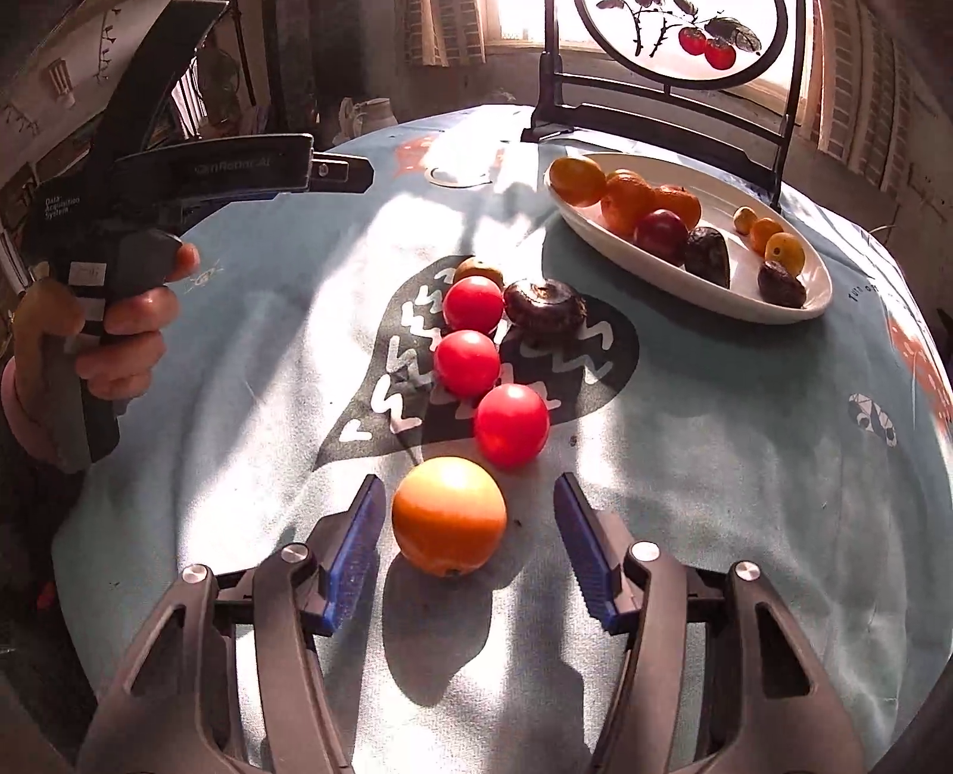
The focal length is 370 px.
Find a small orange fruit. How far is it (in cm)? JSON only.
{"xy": [448, 511], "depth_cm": 10.2}
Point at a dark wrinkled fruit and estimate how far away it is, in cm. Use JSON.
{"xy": [706, 251], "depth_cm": 17.0}
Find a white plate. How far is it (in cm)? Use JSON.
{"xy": [719, 197], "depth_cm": 27.6}
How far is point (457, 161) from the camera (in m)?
0.363
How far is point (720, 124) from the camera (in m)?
0.621
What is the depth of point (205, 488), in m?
0.139
